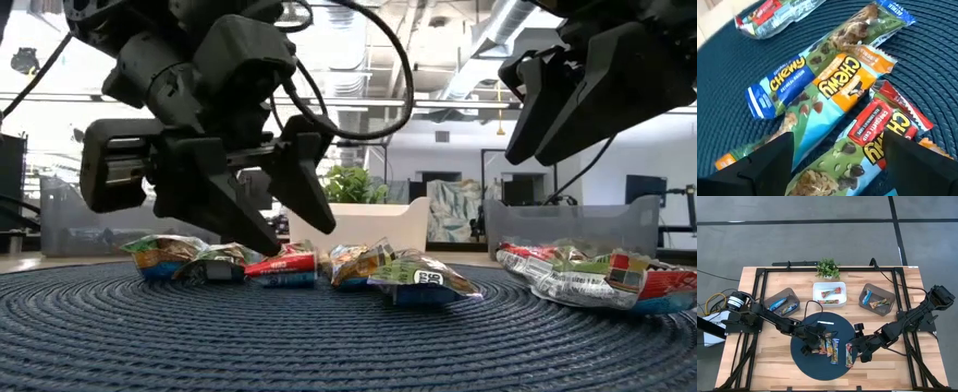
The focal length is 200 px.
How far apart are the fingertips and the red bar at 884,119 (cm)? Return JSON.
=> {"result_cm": 2.9}
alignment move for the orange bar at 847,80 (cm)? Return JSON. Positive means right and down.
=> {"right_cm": 0.7, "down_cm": -2.7}
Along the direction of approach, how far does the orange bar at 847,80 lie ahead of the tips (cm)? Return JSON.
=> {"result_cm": 3.4}
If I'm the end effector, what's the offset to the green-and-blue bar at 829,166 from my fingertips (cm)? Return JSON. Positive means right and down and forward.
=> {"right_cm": -0.6, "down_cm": 1.5, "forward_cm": -0.2}
